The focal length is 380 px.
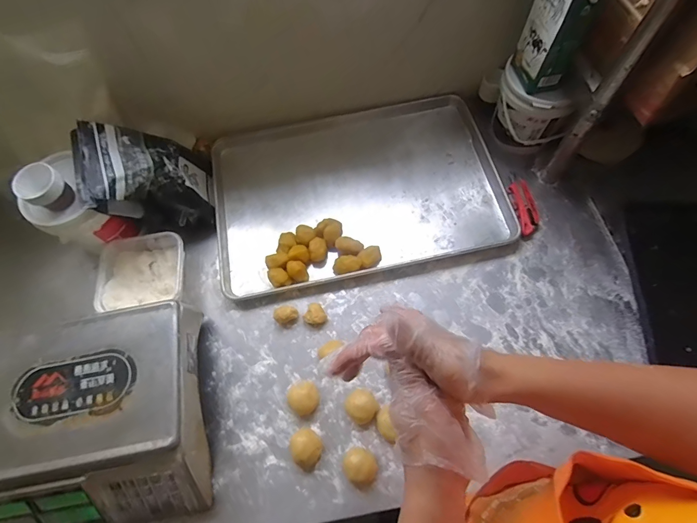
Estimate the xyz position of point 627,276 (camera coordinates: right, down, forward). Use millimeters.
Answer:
(539, 30, 728)

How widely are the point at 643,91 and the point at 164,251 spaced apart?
90.1 centimetres

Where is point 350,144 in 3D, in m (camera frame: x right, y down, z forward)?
(0.004, -0.275, 0.883)

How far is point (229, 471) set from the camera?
2.085 feet

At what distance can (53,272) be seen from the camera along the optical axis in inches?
34.42

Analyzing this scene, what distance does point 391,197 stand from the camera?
846 mm

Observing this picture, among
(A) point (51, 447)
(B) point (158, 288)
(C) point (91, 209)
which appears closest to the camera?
(A) point (51, 447)

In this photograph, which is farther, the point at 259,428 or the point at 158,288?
the point at 158,288

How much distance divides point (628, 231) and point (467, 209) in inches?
12.12

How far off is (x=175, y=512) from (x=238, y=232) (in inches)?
20.17

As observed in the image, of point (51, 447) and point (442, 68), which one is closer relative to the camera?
point (51, 447)

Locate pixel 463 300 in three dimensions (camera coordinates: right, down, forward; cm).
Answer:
(22.4, 7.6, 73.6)

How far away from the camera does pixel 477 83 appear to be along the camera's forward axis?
0.888 metres

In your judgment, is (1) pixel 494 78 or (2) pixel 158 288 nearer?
(2) pixel 158 288

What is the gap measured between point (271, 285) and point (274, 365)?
0.510ft

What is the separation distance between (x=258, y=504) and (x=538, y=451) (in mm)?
465

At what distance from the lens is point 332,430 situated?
65.1 cm

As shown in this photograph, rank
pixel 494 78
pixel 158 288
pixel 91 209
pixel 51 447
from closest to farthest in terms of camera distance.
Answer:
pixel 51 447 < pixel 91 209 < pixel 158 288 < pixel 494 78

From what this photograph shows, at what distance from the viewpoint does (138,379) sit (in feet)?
1.902

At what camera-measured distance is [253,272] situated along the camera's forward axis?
775mm

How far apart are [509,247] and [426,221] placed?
177 millimetres

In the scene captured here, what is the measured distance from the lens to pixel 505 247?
30.50 inches

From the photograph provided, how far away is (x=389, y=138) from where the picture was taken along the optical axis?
2.936 feet
